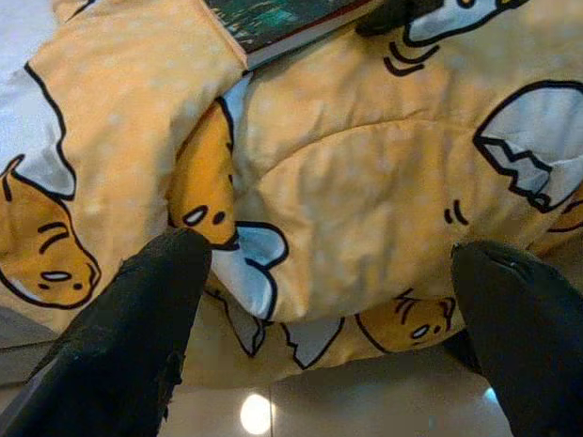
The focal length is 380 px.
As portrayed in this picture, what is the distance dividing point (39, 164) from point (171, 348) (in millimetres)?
334

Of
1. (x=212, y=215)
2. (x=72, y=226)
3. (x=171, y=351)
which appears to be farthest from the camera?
(x=72, y=226)

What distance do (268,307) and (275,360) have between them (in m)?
0.211

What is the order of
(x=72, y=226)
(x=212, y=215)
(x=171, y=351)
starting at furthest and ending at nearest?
1. (x=72, y=226)
2. (x=212, y=215)
3. (x=171, y=351)

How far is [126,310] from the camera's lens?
0.064 meters

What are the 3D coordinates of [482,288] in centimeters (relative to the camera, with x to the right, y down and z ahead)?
(4.4, 1.6, 8.8)

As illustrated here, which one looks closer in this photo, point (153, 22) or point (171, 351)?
point (171, 351)

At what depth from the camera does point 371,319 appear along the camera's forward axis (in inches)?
22.12

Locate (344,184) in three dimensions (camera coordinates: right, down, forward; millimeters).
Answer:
(46, -29, 335)

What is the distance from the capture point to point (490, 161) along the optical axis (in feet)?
1.069

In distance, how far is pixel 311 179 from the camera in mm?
330

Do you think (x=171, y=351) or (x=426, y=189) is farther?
(x=426, y=189)

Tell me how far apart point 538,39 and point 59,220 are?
44.6cm

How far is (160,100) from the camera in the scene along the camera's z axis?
0.305 metres

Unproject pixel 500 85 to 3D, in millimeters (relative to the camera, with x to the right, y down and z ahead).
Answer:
(173, -109, 314)

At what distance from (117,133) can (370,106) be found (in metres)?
0.211

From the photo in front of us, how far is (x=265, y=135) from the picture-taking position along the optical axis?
0.328 m

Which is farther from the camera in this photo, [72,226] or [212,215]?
[72,226]

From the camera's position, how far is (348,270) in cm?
35.8

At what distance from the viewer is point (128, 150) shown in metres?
0.304

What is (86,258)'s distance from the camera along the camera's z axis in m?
0.361

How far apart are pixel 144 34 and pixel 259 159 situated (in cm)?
15.7

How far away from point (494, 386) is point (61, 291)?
16.39 inches
